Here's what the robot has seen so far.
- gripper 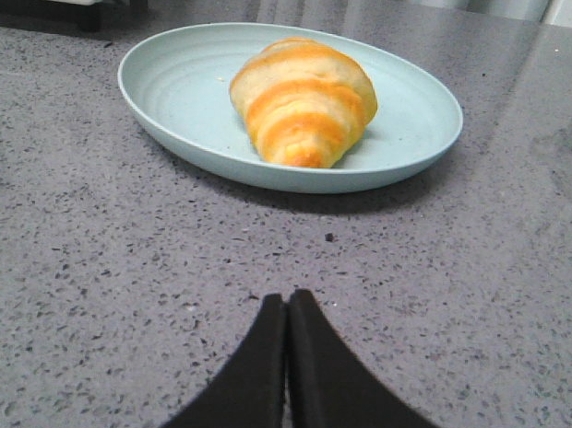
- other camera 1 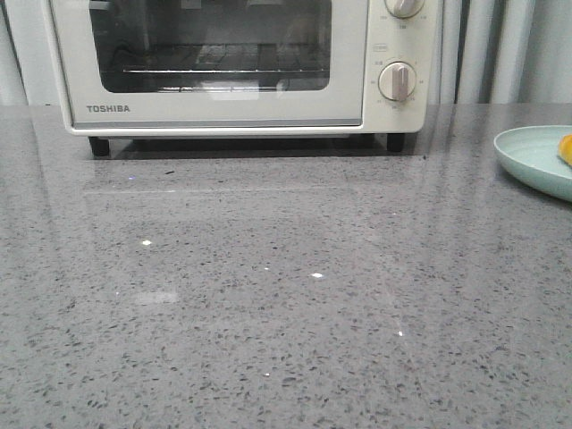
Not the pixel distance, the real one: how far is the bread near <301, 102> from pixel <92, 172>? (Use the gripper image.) around 4.3 in
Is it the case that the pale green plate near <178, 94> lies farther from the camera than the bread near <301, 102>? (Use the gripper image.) yep
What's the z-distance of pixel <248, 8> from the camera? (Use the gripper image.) around 19.3 in
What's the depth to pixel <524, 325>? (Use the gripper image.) around 7.2 in
